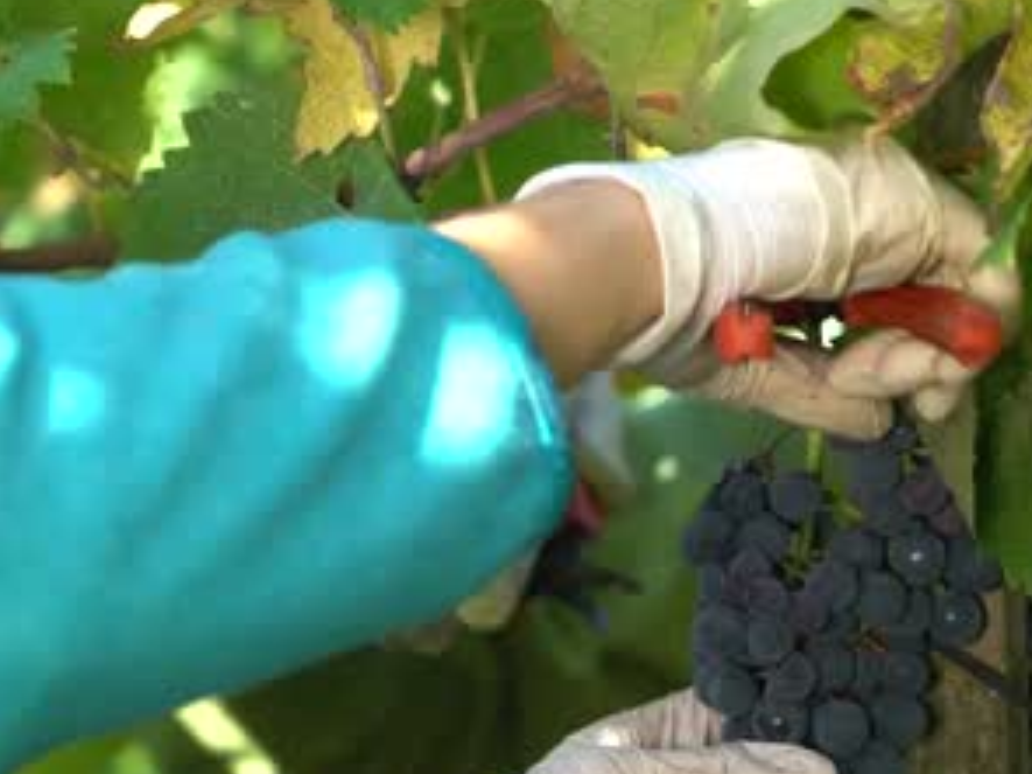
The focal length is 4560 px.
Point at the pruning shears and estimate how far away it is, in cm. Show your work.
Position in the image: (869, 313)
Endpoints: (715, 323), (1002, 323)
Span in the image = 1002 - 715 = 287 px
True span ≈ 9.2 cm
Depth = focal length · true span / span in the image = 4560 · 9.2 / 287 = 146.2 cm
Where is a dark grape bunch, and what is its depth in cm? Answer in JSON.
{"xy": [820, 653], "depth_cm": 155.8}
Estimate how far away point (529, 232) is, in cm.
138.7
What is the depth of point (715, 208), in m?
1.420
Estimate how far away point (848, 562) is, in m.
1.535
